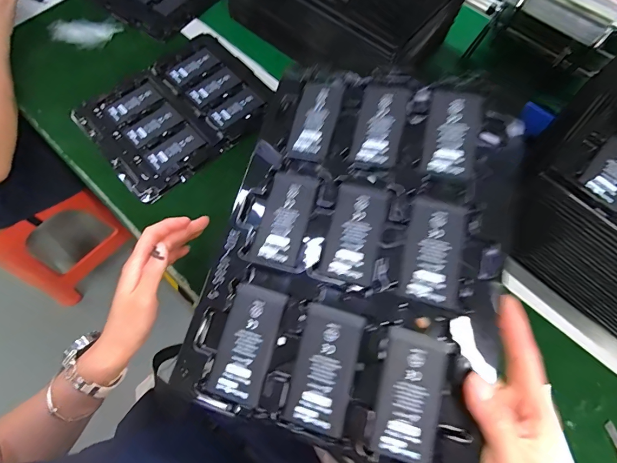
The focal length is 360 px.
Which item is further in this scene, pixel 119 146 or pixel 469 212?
pixel 119 146

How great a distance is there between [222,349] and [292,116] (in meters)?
0.230

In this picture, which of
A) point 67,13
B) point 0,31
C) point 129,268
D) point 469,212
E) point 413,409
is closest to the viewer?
point 413,409

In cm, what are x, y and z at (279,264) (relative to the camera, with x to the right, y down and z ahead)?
(-2.6, 2.8, 30.7)

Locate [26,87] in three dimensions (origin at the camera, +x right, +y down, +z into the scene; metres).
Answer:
(-0.462, -0.236, 0.539)

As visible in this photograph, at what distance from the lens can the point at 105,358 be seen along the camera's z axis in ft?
1.147

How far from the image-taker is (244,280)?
0.305 m

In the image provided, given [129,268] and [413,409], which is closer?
[413,409]

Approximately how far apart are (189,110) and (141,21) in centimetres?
23.8

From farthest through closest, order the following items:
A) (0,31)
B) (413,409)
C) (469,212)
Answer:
(0,31) > (469,212) > (413,409)

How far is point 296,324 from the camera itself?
287 mm

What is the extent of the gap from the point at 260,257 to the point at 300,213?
2.07 inches

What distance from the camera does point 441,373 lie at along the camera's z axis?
27.7cm

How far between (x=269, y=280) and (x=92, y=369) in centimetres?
20.9

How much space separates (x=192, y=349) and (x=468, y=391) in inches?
7.97

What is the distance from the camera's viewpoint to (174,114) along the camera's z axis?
559mm

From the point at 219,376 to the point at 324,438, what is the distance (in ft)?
0.291

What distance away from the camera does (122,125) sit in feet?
1.767

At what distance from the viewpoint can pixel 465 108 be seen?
325 millimetres

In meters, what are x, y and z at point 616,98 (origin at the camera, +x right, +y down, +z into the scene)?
(0.321, -0.141, 0.393)

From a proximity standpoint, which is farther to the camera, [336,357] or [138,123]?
[138,123]

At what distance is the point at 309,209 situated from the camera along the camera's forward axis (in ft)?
1.054

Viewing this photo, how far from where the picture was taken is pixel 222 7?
663mm
